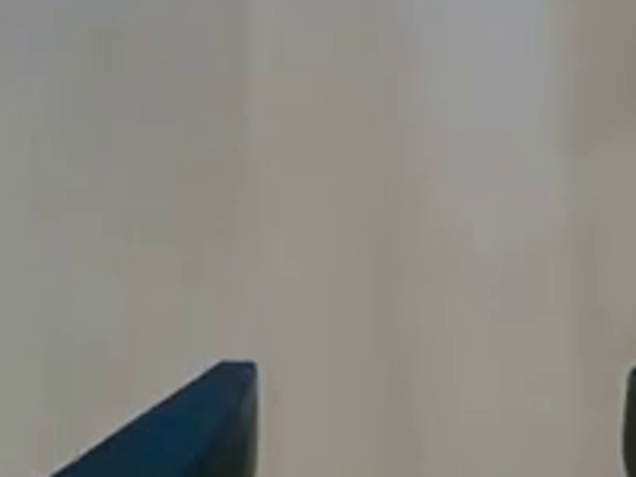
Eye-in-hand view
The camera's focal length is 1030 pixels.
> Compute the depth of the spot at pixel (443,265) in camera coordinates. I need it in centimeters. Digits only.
29.5
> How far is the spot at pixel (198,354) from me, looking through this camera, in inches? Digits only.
12.2
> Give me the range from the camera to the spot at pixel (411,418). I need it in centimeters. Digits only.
28.9
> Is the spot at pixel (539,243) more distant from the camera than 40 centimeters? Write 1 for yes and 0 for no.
0
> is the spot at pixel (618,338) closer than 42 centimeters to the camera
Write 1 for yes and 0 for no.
1
